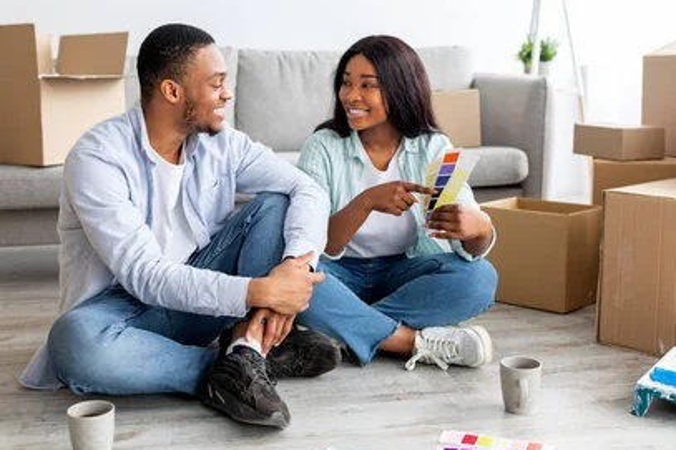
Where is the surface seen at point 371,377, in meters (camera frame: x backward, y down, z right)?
(-2.17, 0.36, 0.08)

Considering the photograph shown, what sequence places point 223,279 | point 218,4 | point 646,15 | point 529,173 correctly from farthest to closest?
1. point 646,15
2. point 218,4
3. point 529,173
4. point 223,279

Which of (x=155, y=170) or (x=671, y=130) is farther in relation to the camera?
(x=671, y=130)

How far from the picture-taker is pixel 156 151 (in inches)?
78.1

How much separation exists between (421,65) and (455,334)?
2.17 feet

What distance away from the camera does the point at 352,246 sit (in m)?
2.35

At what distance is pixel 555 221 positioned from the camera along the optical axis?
2.66 metres

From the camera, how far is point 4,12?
4.02 metres

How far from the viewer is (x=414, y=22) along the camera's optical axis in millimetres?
4645

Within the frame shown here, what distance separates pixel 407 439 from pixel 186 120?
31.6 inches

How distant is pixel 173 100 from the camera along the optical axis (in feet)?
6.35

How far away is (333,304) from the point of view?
2129 mm

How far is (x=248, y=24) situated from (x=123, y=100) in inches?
49.7

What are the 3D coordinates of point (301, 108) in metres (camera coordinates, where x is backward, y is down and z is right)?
(-3.71, -0.47, -0.15)

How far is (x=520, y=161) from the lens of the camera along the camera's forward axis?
348 centimetres

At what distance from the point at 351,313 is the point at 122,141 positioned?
66 centimetres

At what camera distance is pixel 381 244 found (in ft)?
7.73

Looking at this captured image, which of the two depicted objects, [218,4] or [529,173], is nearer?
[529,173]

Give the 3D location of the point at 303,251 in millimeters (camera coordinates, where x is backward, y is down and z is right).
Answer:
(-1966, 57, -75)

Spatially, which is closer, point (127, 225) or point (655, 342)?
point (127, 225)

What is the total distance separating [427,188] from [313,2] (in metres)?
2.57

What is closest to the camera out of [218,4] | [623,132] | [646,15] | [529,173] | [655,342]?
[655,342]

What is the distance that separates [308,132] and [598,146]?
126 centimetres
